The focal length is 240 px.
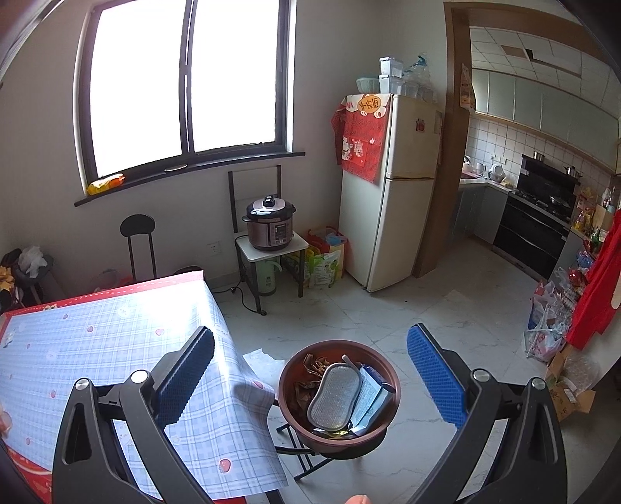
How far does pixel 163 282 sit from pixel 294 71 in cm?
148.2

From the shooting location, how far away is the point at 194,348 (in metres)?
0.09

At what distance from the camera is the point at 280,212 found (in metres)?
1.29

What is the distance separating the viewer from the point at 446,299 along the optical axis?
1.69 meters

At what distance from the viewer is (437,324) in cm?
146.5

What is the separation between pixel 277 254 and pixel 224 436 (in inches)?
44.89

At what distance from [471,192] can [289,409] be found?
2.70 metres

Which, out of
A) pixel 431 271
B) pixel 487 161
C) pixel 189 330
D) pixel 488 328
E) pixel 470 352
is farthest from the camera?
pixel 487 161

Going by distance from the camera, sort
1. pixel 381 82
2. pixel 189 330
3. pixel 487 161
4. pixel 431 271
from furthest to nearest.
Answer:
pixel 487 161 → pixel 431 271 → pixel 381 82 → pixel 189 330

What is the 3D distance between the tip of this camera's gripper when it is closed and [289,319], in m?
1.44

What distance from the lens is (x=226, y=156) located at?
1442 millimetres

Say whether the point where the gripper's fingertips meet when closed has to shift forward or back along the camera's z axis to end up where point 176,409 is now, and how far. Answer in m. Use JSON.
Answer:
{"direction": "back", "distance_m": 0.060}

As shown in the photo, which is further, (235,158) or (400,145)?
(235,158)

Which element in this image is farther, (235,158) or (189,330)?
(235,158)

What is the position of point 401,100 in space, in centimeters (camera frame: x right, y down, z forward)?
(50.4, -85.4, 102.3)

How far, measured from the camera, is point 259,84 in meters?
1.31

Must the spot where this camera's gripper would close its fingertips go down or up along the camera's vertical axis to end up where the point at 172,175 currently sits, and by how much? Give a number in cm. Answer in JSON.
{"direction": "up", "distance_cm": 52.5}

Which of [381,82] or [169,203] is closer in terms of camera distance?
[381,82]

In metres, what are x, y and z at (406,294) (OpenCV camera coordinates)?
(0.766, 0.283, 1.750)

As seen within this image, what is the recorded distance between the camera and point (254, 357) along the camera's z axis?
4.127ft

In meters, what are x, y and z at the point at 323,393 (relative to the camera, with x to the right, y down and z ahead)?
(0.032, 0.290, 0.453)

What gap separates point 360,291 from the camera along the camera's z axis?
1771 mm

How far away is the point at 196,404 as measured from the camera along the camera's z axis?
350 mm

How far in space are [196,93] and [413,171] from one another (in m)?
1.47

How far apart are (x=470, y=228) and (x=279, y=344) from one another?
269.2 cm

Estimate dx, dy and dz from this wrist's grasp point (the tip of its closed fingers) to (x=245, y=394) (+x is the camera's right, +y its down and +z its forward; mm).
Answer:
(-119, 217, 252)

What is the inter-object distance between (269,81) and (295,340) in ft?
5.75
